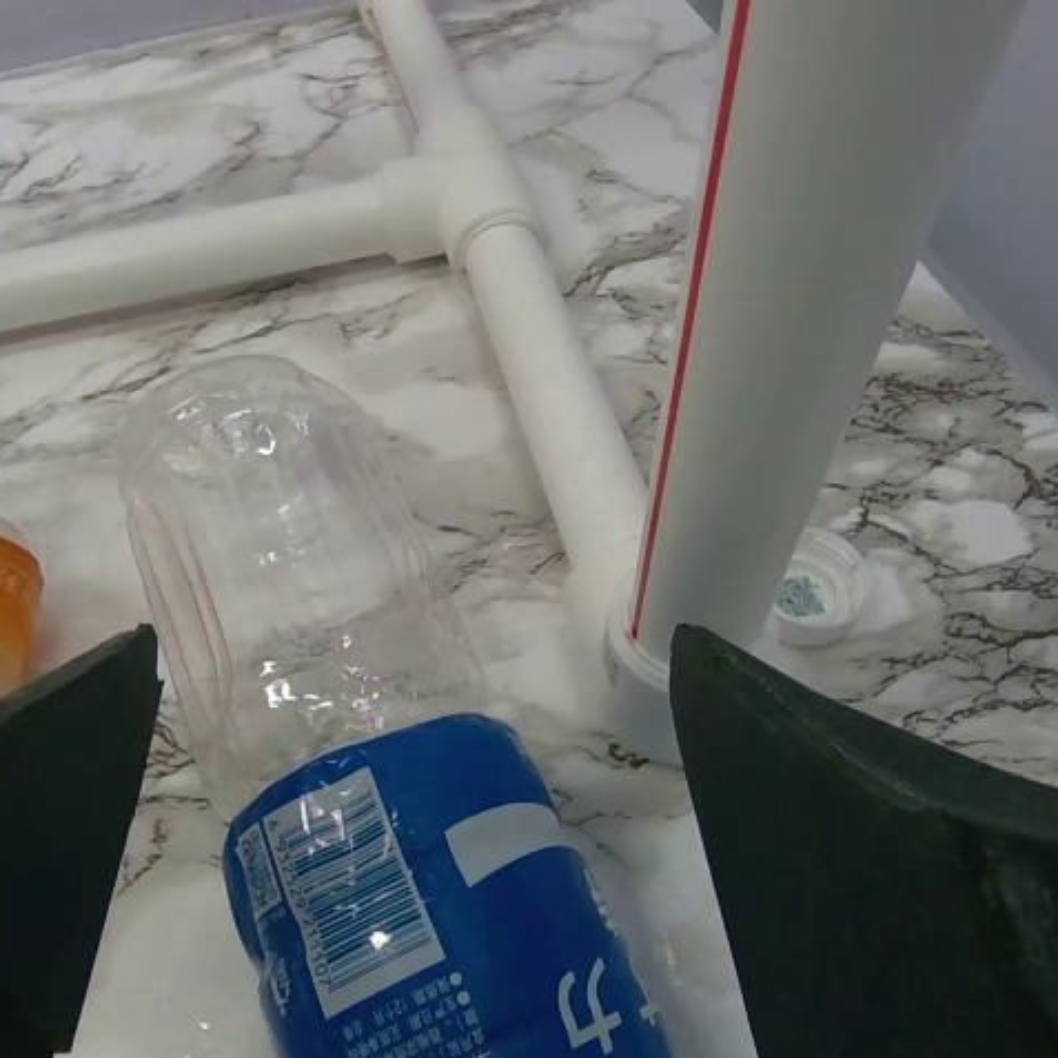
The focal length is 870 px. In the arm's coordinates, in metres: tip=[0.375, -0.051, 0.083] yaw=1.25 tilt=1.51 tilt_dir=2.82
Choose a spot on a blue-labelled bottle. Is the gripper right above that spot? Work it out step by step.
Blue-labelled bottle: at (395, 890)
Spot straight below the gripper: (445, 798)
Error right in the image ≈ -0.003 m
Error up in the image ≈ -0.037 m
Image right, in the arm's axes = (cos(yaw), sin(yaw)) = (cos(1.25), sin(1.25)) = (0.315, 0.949)
Image up, in the arm's axes = (-sin(yaw), cos(yaw)) = (-0.949, 0.315)
Move = error right * image right + error up * image up = -0.003 * (0.315, 0.949) + (-0.037) * (-0.949, 0.315) = (0.034, -0.015) m
New position = tip + move = (0.375, -0.051) + (0.034, -0.015) = (0.409, -0.066) m
Distance to move = sqrt(0.034^2 + (-0.015)^2) = 0.037 m
Lined up (within 0.02 m)? 0.037 >= 0.02, so no
